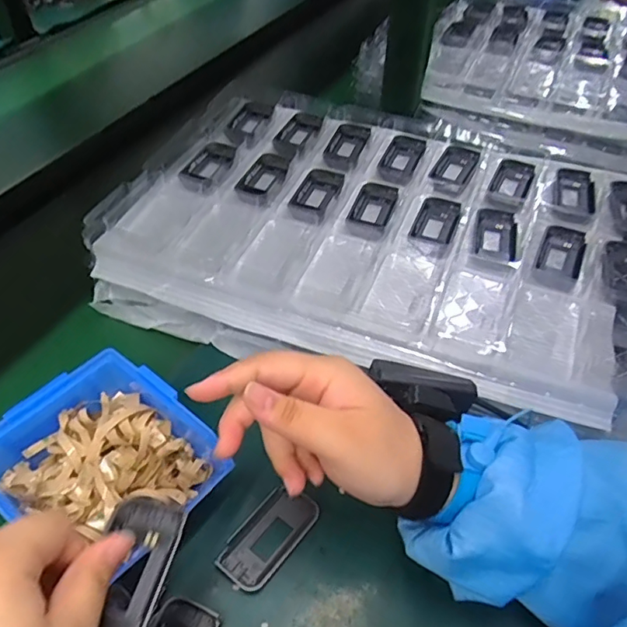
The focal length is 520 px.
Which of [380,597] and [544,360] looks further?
[544,360]

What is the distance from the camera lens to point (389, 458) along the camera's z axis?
0.870 feet

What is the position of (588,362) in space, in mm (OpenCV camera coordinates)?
(207, 38, 386)

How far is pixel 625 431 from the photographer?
0.369 meters

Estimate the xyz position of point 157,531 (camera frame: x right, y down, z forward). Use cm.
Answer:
(-8.0, 11.1, 25.7)

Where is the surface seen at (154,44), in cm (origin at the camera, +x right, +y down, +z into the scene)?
(-39.6, -66.5, 137.1)

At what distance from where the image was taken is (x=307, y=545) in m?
0.351

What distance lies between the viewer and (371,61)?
2.429 feet

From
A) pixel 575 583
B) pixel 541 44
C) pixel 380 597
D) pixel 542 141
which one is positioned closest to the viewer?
pixel 575 583

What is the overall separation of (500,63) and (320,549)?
685 mm

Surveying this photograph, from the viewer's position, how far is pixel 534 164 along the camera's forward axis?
0.552m

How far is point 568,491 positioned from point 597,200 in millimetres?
336

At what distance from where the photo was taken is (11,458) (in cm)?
36.1

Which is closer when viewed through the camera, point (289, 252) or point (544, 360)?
point (544, 360)

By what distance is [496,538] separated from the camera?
26.8 centimetres

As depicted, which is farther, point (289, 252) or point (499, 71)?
point (499, 71)

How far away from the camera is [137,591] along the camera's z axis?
0.237 m

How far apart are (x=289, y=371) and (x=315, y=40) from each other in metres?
1.371

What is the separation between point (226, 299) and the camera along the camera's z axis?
0.440 metres

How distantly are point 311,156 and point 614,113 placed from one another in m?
0.383

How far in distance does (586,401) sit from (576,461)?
7.0 cm

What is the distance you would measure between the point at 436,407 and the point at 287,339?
145 mm

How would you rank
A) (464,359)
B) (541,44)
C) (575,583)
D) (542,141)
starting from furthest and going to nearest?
(541,44) → (542,141) → (464,359) → (575,583)
